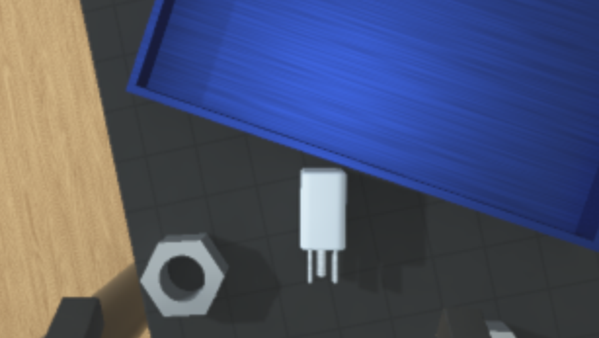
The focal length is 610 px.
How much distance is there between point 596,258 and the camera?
0.339m

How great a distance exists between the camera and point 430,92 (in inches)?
12.98

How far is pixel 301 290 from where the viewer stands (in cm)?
34.2

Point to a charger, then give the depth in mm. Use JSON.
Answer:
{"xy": [322, 213], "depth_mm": 306}

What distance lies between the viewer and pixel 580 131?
33.0 centimetres

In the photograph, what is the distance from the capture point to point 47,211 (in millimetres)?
1131

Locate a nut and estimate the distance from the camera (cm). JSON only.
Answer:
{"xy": [172, 294], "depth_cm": 33.0}

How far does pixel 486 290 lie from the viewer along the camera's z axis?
0.341 meters
